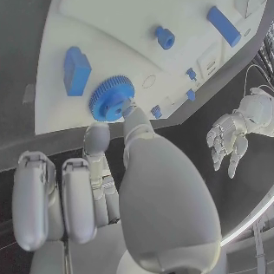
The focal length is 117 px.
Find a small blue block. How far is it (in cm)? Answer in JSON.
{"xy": [76, 69], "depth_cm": 6.3}
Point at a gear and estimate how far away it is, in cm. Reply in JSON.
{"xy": [110, 97], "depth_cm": 12.6}
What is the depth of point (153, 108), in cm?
26.1
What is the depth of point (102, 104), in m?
0.129
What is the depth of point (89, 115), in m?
0.157
